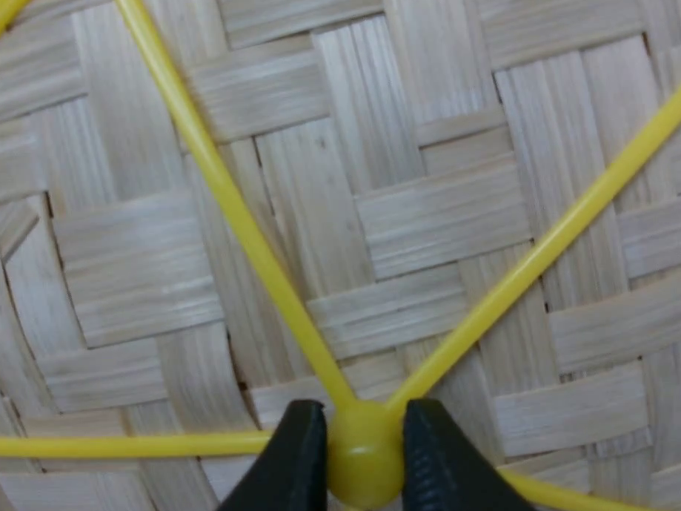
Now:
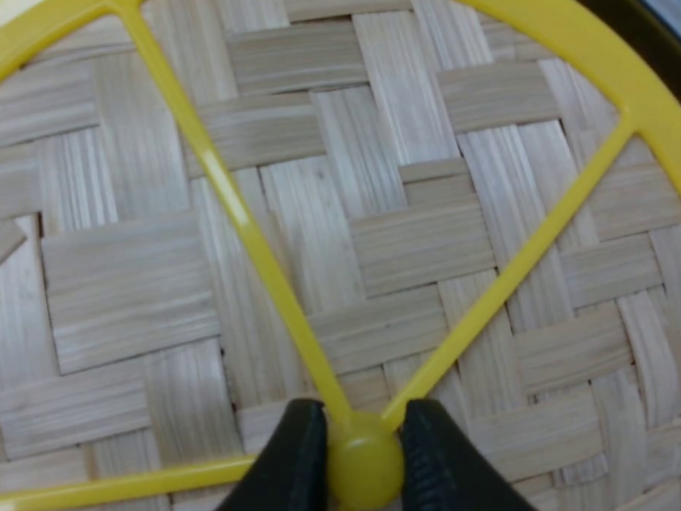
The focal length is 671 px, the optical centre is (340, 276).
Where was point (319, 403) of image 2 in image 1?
on the gripper
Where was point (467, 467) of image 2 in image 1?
on the gripper
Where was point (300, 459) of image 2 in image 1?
on the gripper
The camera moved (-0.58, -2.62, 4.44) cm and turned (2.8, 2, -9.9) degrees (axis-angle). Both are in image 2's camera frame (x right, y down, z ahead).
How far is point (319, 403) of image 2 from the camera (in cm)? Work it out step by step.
In image 1: it moves with the camera, so can't triangulate
Depth by eye ~ 11.4 cm
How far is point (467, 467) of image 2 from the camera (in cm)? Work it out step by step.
In image 1: it moves with the camera, so can't triangulate
Depth by eye ~ 9.0 cm
